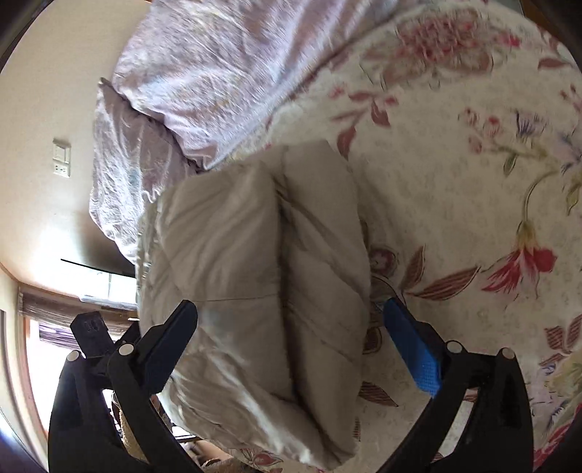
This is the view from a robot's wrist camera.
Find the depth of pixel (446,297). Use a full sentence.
Pixel (446,297) has a depth from the camera of 10.6 cm.
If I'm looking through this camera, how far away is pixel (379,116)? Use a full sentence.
The estimated depth of pixel (379,116) from the camera is 16.7 cm.
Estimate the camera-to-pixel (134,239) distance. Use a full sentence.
The range from the camera to pixel (134,239) is 61.2 cm.
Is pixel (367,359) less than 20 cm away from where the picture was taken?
Yes.
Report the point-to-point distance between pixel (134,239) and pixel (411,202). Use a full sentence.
The real-world distance between pixel (134,239) and pixel (411,202) is approximately 76.3 cm.
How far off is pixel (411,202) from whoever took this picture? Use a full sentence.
The z-distance from the camera to pixel (411,202) is 13.6 cm.
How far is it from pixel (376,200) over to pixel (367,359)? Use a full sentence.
Pixel (376,200) and pixel (367,359) sit about 11.5 cm from each other.
